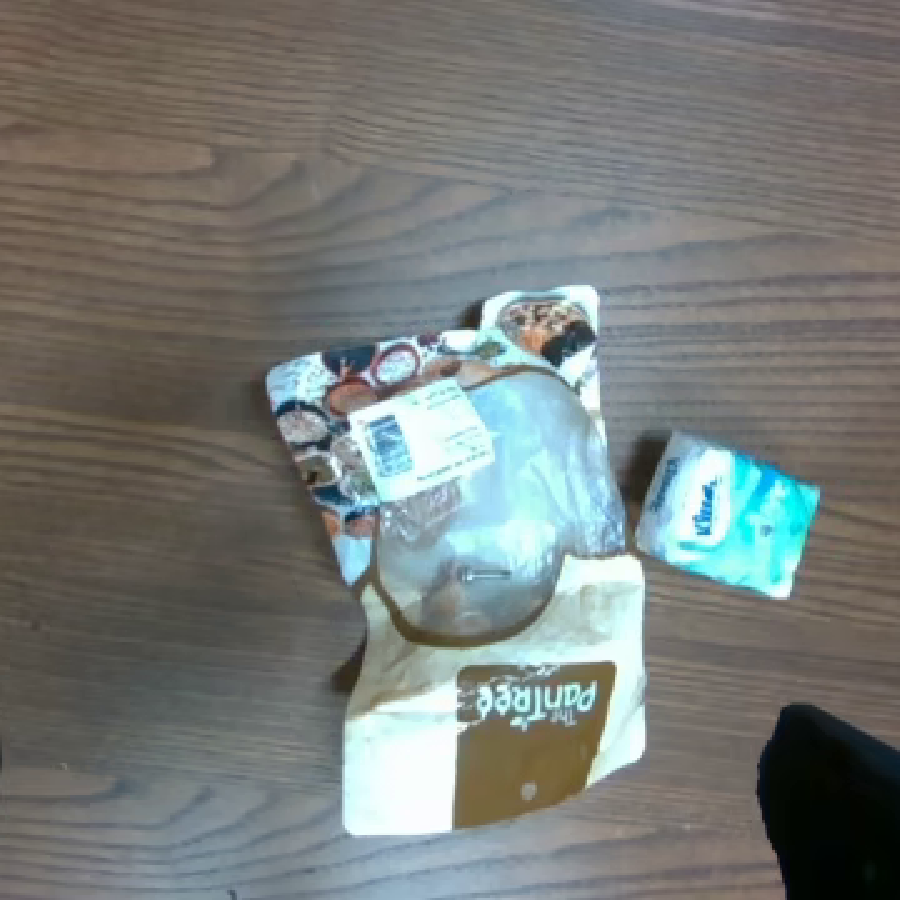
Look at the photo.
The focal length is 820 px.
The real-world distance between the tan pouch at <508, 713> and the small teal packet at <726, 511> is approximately 12.2 cm.
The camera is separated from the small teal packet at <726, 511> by 33.3 cm.
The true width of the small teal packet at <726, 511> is 7.3 cm.
